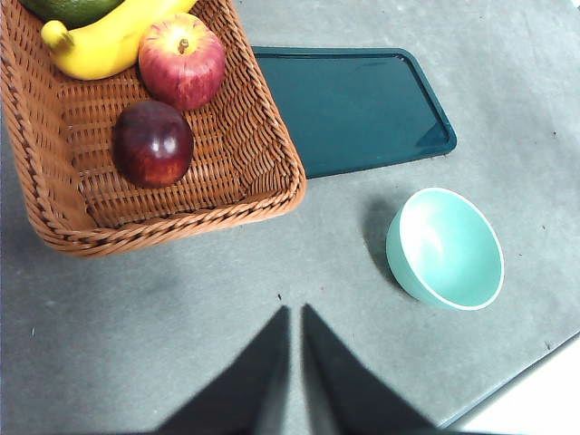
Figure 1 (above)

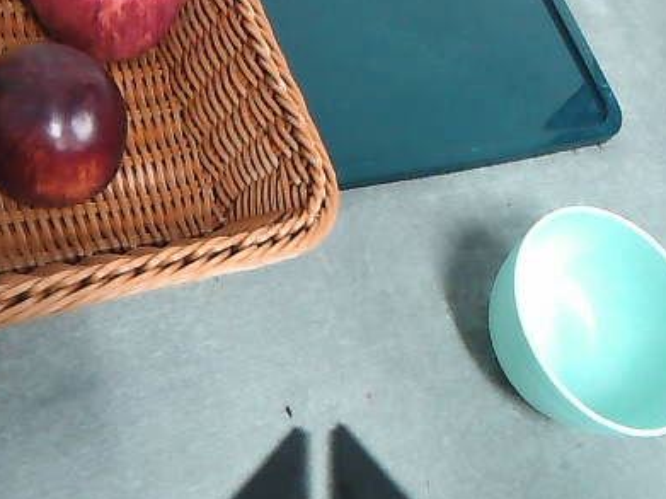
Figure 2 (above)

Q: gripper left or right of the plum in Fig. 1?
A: right
